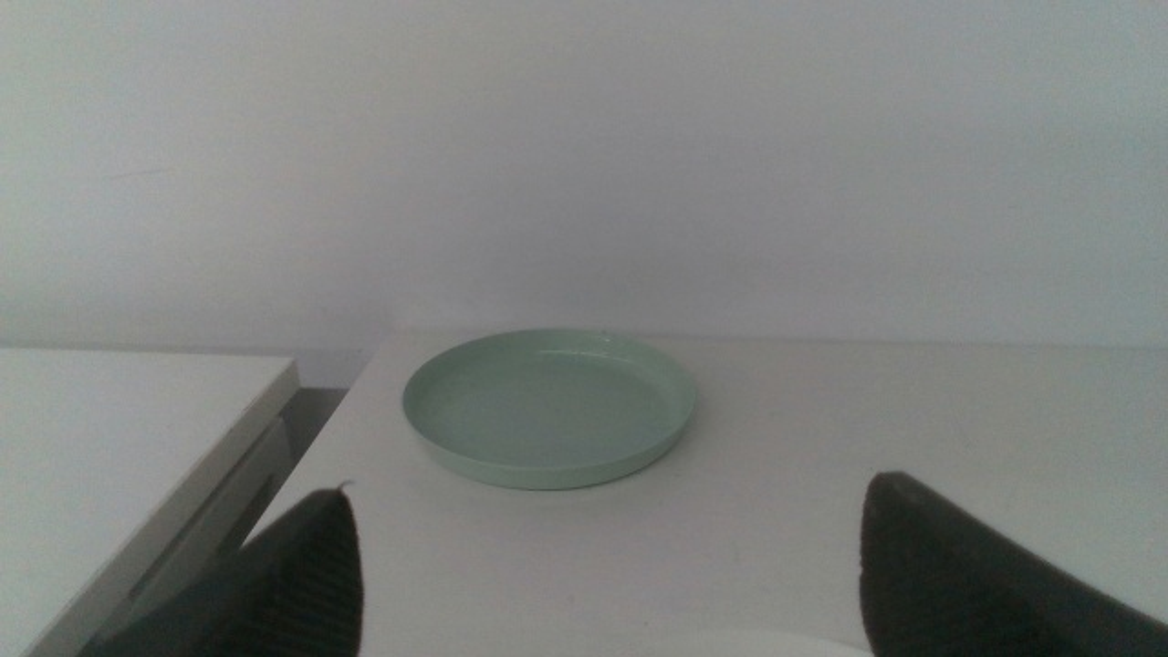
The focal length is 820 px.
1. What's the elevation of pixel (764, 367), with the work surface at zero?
0 centimeters.
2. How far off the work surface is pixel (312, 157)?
14 centimeters.
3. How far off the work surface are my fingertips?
20 centimeters.
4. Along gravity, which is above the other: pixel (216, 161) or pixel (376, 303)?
Pixel (216, 161).
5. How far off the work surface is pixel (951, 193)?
11 centimeters.
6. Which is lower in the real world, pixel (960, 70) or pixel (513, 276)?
Pixel (513, 276).
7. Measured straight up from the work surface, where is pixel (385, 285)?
3 centimeters.
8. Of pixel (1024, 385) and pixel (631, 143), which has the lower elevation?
Pixel (1024, 385).
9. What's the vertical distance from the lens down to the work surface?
27 centimeters.
